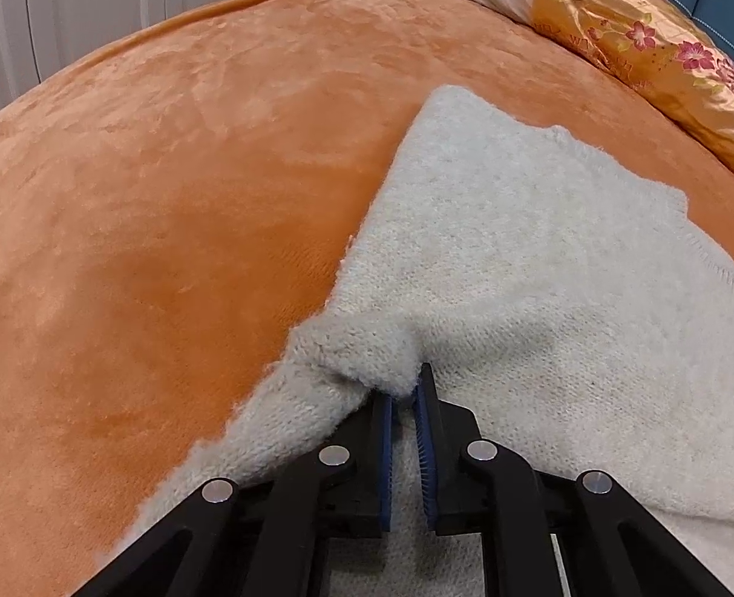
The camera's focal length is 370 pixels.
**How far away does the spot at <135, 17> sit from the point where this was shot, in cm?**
62.6 centimetres

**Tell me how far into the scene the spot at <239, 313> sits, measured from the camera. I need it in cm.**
11.3 centimetres

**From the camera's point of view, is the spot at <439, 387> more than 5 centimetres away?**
yes

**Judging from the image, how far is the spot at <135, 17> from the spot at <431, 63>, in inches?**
36.3 inches

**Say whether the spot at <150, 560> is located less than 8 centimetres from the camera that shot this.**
yes

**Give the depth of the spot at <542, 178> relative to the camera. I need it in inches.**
6.9 inches

